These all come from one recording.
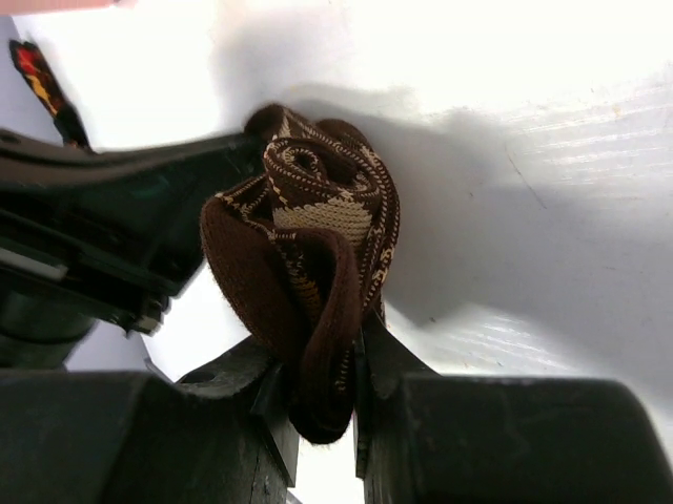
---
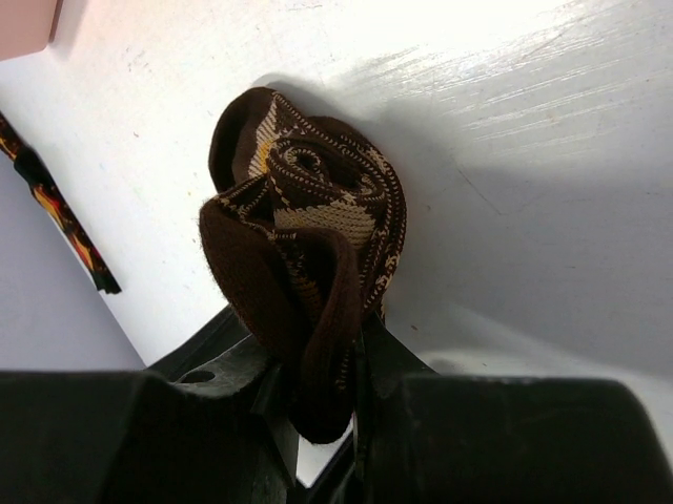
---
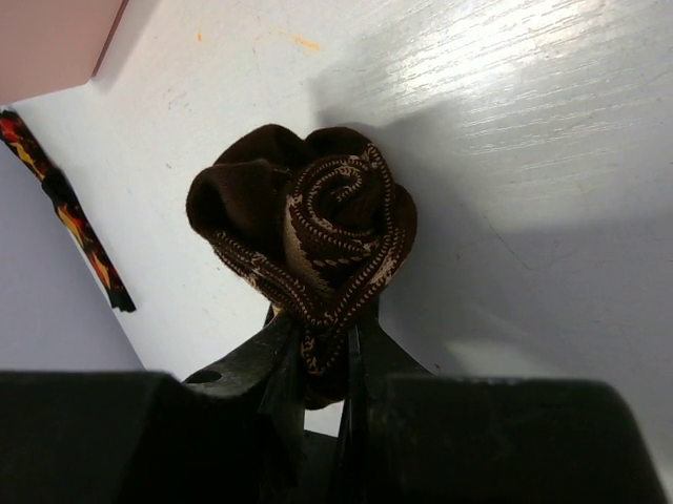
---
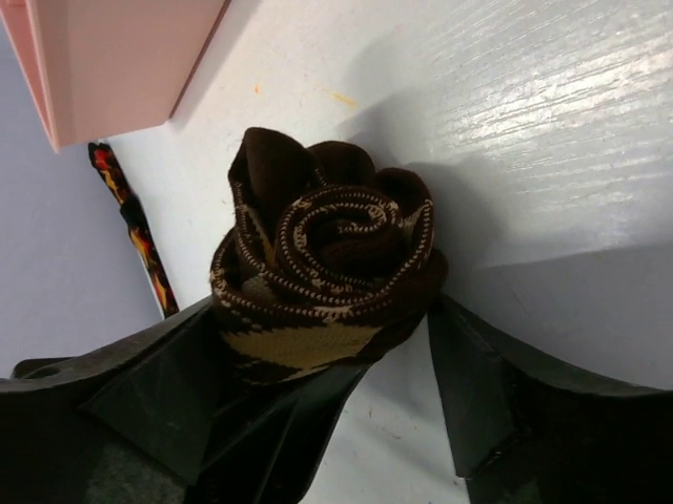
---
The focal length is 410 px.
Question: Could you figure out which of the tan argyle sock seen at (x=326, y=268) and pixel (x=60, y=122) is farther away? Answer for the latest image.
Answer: pixel (x=60, y=122)

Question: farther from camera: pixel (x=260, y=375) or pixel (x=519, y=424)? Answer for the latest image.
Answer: pixel (x=260, y=375)

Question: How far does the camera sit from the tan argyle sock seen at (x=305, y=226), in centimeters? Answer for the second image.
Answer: about 11.0 cm

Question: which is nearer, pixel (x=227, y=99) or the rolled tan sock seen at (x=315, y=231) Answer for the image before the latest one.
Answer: the rolled tan sock seen at (x=315, y=231)

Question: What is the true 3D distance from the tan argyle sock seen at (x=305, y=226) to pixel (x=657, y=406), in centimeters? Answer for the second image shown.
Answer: about 10.8 cm

